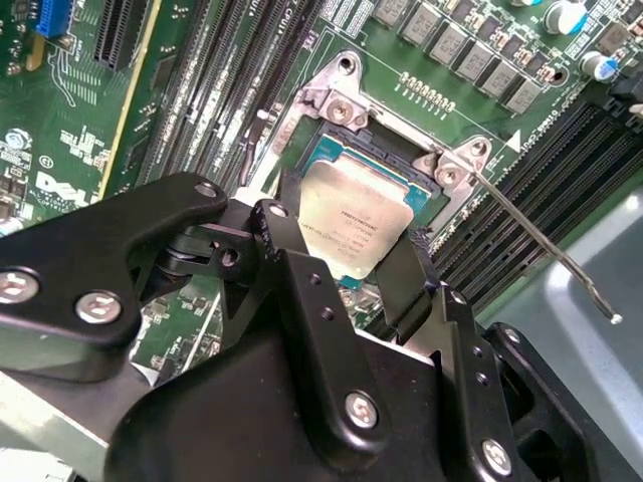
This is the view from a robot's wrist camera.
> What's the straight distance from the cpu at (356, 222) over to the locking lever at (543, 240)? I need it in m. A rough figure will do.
0.06 m
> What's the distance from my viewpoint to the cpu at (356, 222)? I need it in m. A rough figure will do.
0.15 m
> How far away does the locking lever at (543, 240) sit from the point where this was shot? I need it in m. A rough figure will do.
0.11 m
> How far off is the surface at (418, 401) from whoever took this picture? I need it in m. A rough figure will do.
0.08 m
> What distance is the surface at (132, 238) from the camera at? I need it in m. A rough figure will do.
0.08 m
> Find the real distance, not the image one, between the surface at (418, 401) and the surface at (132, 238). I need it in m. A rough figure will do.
0.06 m
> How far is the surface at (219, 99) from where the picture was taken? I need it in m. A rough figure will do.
0.14 m
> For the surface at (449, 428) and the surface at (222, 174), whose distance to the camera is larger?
The surface at (222, 174)
